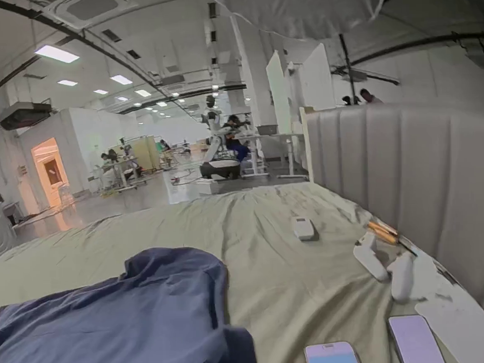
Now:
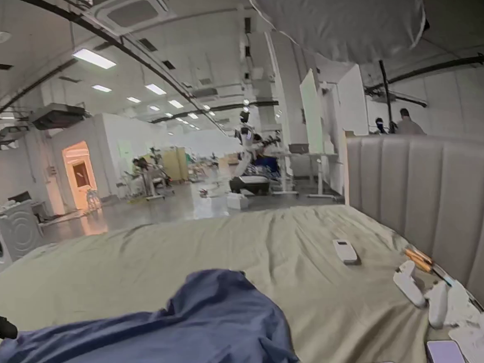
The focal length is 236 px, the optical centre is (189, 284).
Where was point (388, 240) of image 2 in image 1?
[351, 214]
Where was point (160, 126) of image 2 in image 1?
[130, 117]
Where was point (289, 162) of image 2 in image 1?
[259, 144]
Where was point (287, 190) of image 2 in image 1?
[259, 172]
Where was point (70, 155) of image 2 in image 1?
[40, 153]
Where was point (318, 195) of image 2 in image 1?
[290, 175]
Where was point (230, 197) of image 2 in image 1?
[200, 183]
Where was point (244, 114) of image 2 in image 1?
[211, 99]
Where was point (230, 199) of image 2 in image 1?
[200, 184]
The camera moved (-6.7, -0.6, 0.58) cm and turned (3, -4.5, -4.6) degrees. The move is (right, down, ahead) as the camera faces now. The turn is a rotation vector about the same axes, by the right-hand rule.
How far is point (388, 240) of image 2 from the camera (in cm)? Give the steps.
Same point in image 1: (351, 214)
Lens distortion: too large to triangulate
Depth ≈ 56.3 cm
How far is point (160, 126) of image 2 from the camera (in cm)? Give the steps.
Same point in image 1: (130, 117)
Lens distortion: too large to triangulate
Depth ≈ 638.8 cm
